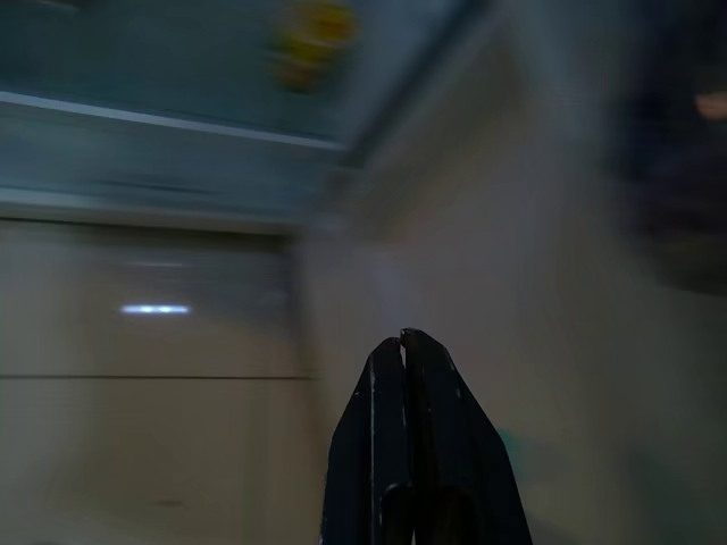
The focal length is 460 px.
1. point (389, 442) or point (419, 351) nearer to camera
point (389, 442)
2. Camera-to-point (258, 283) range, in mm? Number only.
830
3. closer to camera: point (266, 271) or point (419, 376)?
point (419, 376)
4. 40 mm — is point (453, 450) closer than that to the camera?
Nope
